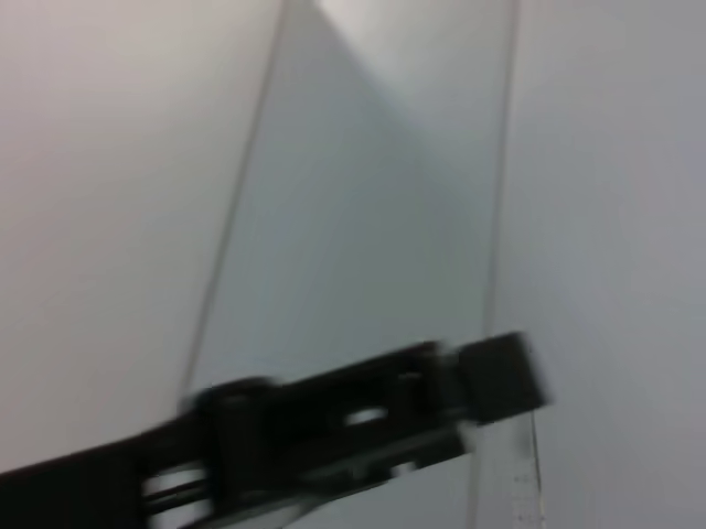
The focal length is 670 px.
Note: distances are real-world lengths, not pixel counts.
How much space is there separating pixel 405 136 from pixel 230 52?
36.2cm

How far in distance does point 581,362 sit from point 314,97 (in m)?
0.517

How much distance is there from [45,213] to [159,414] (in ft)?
0.880

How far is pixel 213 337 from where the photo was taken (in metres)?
0.834

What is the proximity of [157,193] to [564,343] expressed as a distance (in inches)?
21.53

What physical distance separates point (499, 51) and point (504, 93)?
5.4cm

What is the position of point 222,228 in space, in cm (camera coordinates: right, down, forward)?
(-18.6, -5.1, 90.1)

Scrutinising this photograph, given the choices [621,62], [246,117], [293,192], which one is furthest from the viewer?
[246,117]

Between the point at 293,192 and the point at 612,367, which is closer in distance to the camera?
the point at 612,367

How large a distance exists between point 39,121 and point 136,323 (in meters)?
0.252

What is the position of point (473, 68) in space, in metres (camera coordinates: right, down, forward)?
(0.117, -0.205, 0.696)

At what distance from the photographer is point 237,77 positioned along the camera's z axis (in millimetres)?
954

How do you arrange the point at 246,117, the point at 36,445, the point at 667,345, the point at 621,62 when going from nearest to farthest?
1. the point at 667,345
2. the point at 621,62
3. the point at 36,445
4. the point at 246,117

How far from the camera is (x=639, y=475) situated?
45.1cm

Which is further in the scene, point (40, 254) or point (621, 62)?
point (40, 254)

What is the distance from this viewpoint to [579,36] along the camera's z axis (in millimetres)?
621

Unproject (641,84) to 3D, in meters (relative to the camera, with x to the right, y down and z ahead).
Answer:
(0.236, -0.153, 0.566)

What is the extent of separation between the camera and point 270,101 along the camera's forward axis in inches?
36.85

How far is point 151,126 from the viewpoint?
2.786 ft

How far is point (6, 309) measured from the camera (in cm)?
70.3

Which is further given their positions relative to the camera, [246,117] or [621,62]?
[246,117]

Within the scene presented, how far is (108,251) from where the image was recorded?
0.791 meters

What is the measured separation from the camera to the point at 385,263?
679 millimetres
